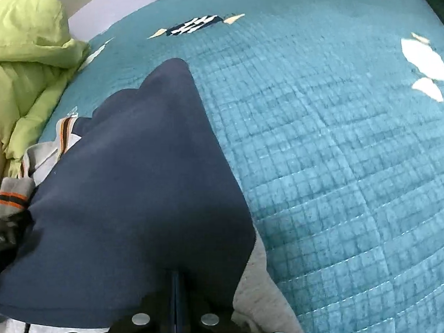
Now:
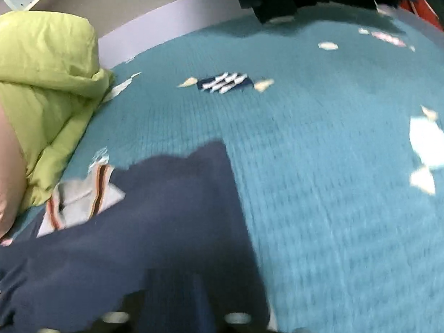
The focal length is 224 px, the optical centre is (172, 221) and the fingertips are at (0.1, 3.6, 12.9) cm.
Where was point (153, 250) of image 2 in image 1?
[115, 185]
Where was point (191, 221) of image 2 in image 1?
[150, 142]
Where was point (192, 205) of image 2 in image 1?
[149, 125]
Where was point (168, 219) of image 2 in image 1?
[125, 144]
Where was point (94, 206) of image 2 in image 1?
[59, 159]
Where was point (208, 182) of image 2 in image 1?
[165, 98]
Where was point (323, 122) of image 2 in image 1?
[300, 37]
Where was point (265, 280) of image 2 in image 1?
[249, 202]
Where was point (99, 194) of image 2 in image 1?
[64, 147]
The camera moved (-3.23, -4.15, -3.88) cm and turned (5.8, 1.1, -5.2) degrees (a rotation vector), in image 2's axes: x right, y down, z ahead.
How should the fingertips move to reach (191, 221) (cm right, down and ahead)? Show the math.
In image 1: (150, 142)
Lens distortion: small
With the camera's turn undone = (150, 142) rotated by (-5.8, -1.1, 5.2) degrees = (152, 165)
Parallax in y = 165 - 221 = -56 px
Pixels from centre = 165 - 221 = -56 px
Depth = (focal length * move down - pixels from centre * move ahead) / parallax = (224 * (-4.15) - (-56) * (-3.88)) / (-56) = (-929.6 - 217.28) / (-56) = -1146.88 / (-56) = 20.5 cm
Right of the camera = (x - centre x) * depth / focal length = (191 - 172) * 20.5 / 224 = 1.7 cm
Down from the camera = (y - centre y) * depth / focal length = (221 - 221) * 20.5 / 224 = 0.0 cm
Offset = (right, down, depth) - fingertips = (1.7, 0.0, 20.5) - (0.1, 3.6, 12.9) = (1.6, -3.6, 7.6) cm
If I closed now, would that point be between the fingertips? no
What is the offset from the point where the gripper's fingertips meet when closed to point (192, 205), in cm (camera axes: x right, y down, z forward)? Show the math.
In image 1: (149, 125)
Lens distortion: too large to triangulate
Depth ~ 20.4 cm
Right of the camera = (x - centre x) * depth / focal length = (192 - 172) * 20.4 / 224 = 1.8 cm
Down from the camera = (y - centre y) * depth / focal length = (205 - 221) * 20.4 / 224 = -1.5 cm
Offset = (right, down, depth) - fingertips = (1.8, -1.5, 20.4) - (0.1, 3.6, 12.9) = (1.7, -5.1, 7.5) cm
If I closed now, would that point be between the fingertips? no
